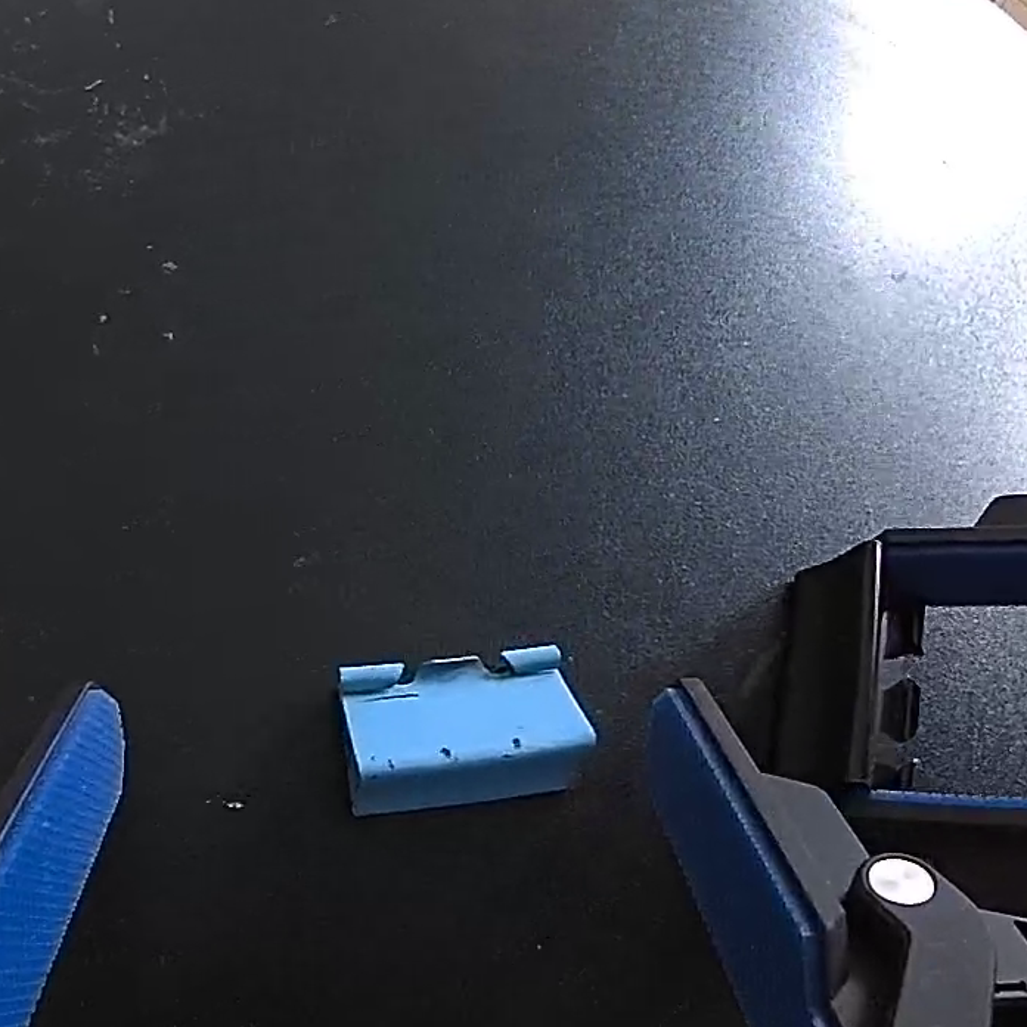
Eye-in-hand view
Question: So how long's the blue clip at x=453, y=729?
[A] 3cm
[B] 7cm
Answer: [A] 3cm

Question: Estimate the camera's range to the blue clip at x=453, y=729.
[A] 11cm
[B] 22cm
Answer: [A] 11cm

